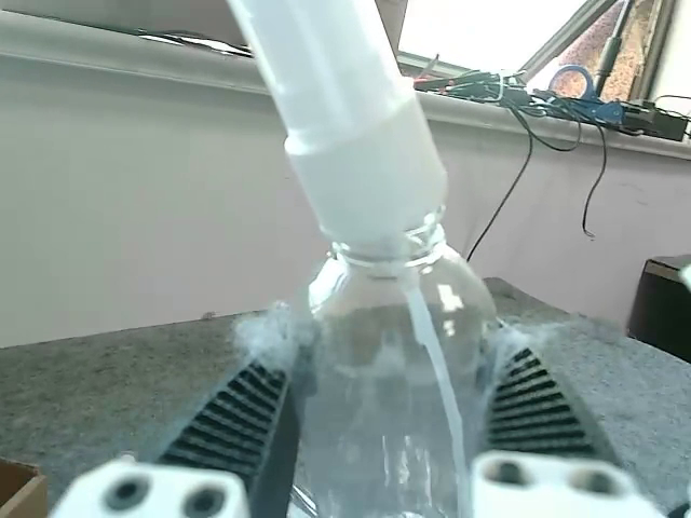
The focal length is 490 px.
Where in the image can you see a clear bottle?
(377, 367)

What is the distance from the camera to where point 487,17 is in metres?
0.75

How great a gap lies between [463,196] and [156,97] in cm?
40.4

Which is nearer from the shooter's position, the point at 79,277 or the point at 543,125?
the point at 79,277

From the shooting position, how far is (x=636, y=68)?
3.261 feet

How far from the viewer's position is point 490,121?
24.23 inches

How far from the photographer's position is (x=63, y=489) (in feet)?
0.94

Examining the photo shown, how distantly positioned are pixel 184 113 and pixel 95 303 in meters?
0.19

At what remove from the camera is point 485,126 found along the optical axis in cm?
62.0

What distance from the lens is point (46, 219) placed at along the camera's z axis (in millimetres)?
395

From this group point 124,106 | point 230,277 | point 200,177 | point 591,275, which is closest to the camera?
point 124,106

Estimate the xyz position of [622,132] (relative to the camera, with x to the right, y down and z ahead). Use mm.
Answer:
(439, -200, 777)

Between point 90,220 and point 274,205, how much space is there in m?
0.17

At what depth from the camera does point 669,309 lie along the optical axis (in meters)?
1.02

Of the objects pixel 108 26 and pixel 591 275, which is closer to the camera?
pixel 108 26

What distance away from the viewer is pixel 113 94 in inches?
15.18

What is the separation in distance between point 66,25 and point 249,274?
273mm

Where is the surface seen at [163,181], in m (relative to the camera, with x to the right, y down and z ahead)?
(-0.162, -0.068, 0.434)
